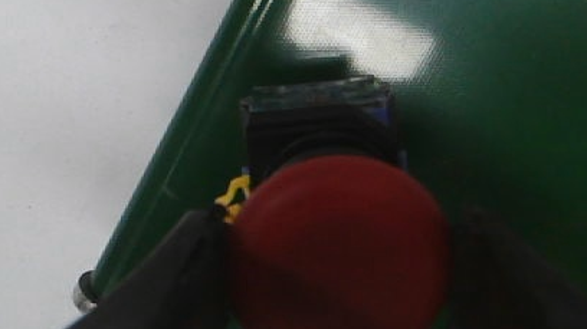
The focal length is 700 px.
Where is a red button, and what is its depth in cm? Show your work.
Location: (341, 239)
Edge pixels: (232, 263), (448, 263)
Apparent size = 448 − 232 = 216 px
Physical size ≈ 3.7 cm
Depth = focal length × physical size / apparent size = 700 × 3.7 / 216 = 12.0 cm
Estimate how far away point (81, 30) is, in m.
0.268
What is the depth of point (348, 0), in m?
0.205
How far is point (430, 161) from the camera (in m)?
0.215
